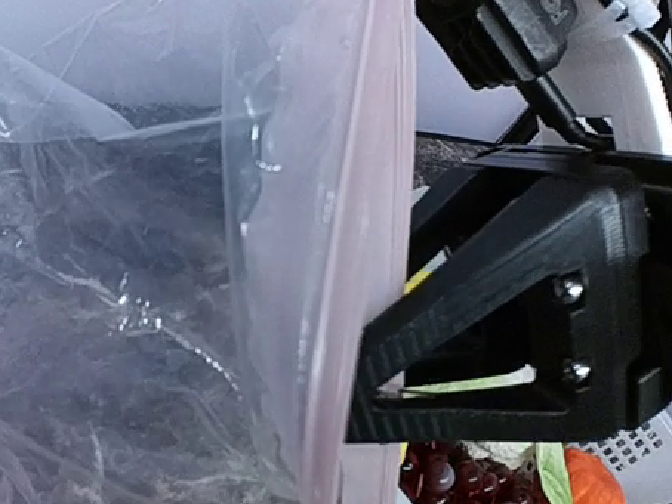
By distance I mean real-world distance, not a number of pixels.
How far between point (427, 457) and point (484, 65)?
0.804 feet

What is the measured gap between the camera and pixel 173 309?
304mm

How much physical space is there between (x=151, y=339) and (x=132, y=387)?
0.033 meters

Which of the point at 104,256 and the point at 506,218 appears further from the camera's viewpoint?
the point at 104,256

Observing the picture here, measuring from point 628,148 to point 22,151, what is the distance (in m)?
0.382

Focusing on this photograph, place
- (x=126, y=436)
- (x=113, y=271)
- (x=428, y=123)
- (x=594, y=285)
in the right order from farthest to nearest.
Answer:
(x=428, y=123), (x=113, y=271), (x=126, y=436), (x=594, y=285)

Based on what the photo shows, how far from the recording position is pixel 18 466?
232 millimetres

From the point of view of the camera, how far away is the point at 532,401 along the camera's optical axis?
0.112 meters

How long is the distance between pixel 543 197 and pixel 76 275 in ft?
0.950

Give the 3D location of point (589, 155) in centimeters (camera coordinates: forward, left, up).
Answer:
(11.8, -6.5, 2.5)

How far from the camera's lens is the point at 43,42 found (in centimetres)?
37.6

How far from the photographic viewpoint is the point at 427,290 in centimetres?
10.4

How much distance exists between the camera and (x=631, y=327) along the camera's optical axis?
103mm

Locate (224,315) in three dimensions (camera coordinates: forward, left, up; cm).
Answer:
(30.5, 6.8, -3.9)

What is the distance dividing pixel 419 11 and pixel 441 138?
596 mm

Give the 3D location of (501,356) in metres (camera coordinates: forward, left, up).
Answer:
(0.134, -0.046, -0.029)

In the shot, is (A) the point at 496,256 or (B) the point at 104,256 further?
(B) the point at 104,256

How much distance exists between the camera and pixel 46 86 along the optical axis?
0.387 meters

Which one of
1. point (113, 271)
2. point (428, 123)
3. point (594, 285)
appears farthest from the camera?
point (428, 123)

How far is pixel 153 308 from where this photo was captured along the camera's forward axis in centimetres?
30.2

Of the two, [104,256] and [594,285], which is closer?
[594,285]

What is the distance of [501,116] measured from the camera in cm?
73.8

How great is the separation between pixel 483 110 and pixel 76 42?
0.550 m
